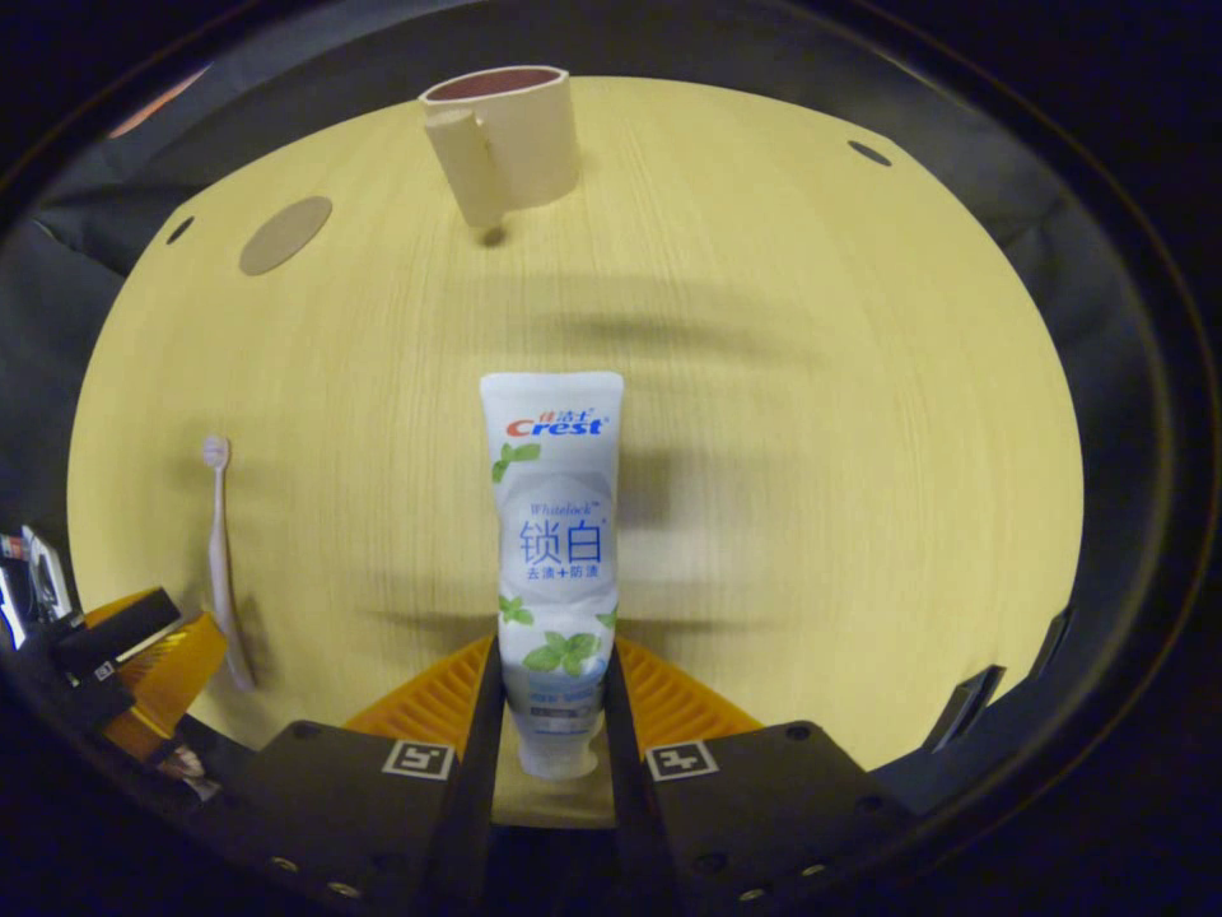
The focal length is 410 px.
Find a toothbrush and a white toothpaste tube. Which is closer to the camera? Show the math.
Toothbrush: pixel (219, 564), depth ≈ 17.3 cm
White toothpaste tube: pixel (555, 548), depth ≈ 11.2 cm
Depths: 11.2 < 17.3
Closer: white toothpaste tube
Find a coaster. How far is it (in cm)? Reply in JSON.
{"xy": [285, 234], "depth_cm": 23.0}
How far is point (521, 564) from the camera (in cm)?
11.3
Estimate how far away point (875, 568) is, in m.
0.15
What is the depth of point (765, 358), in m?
0.17
